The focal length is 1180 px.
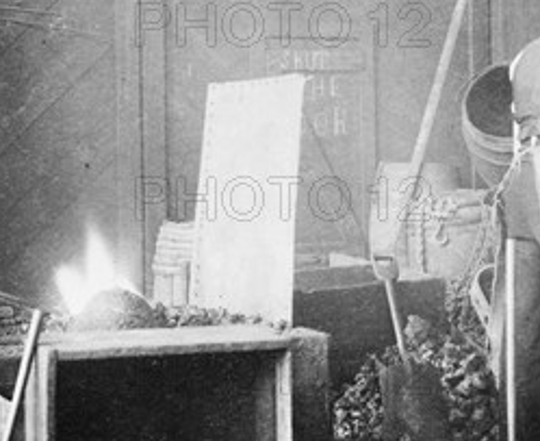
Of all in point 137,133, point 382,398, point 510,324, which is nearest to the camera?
point 510,324

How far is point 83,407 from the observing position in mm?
4907

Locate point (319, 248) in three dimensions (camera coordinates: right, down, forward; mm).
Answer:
(445, 250, 10522)

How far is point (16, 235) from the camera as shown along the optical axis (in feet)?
32.7

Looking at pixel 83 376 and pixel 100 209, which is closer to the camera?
pixel 83 376

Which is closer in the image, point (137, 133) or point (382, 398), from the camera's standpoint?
point (382, 398)

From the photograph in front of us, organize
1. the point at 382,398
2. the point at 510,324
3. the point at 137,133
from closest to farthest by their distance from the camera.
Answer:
the point at 510,324 → the point at 382,398 → the point at 137,133

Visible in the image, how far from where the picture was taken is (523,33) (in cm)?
1080

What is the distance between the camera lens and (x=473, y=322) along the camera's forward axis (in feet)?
26.5

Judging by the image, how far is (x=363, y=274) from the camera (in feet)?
27.4

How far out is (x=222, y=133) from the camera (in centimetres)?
595

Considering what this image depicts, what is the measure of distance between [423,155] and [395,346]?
9.60ft

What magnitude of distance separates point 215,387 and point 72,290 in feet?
3.24

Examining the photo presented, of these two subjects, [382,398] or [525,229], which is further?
[382,398]

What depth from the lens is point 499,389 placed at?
6.08 metres

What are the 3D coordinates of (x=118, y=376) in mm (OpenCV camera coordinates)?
(-622, 642, 4953)

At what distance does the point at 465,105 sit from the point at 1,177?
12.6 feet

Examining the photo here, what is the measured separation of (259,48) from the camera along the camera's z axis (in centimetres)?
1033

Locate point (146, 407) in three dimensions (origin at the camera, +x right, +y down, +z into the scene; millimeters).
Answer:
(-509, 771, 4973)

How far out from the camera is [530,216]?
19.1 feet

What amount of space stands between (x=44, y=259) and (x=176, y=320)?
514 centimetres

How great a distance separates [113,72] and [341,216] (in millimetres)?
2366

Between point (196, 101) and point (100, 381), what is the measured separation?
5.53 metres
